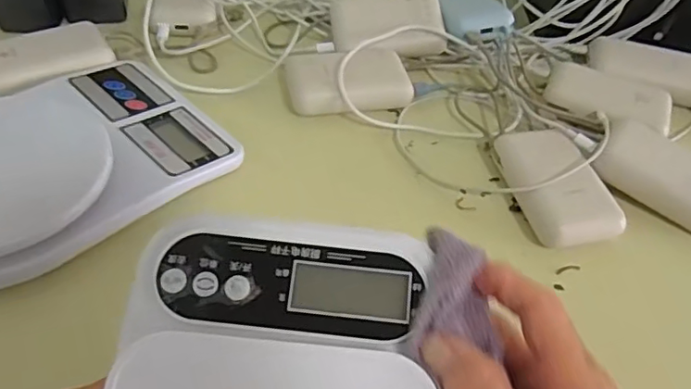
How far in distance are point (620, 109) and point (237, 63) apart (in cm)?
33.5

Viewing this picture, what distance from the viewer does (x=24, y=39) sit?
1.557 ft

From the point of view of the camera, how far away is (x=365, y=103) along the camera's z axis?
0.467m

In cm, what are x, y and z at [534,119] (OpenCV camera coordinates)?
(15.7, -6.2, 46.9)

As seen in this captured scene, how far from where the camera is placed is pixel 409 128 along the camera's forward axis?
472 mm

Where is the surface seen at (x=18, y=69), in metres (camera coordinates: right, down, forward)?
(-0.262, -0.100, 0.453)

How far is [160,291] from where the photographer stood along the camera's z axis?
0.824 feet

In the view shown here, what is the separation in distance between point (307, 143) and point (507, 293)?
23.9cm

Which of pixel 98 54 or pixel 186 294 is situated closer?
pixel 186 294

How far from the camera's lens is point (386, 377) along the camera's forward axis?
0.232 m

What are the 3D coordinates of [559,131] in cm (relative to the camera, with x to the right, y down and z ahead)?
(16.9, -5.0, 44.5)

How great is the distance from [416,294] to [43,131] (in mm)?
295

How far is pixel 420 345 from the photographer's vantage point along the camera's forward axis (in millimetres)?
239

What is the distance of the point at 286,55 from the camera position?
1.691 ft

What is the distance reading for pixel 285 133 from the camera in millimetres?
454

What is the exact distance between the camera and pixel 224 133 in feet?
1.434

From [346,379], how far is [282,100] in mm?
298

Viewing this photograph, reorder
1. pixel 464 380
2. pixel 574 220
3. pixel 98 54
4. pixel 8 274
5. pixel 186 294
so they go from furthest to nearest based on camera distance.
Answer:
pixel 98 54 → pixel 574 220 → pixel 8 274 → pixel 186 294 → pixel 464 380

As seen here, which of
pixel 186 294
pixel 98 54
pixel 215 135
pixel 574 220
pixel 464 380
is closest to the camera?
pixel 464 380

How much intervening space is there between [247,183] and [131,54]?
0.189m

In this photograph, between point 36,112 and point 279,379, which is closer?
point 279,379

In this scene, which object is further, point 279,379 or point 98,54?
point 98,54

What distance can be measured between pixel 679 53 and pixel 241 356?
506 mm
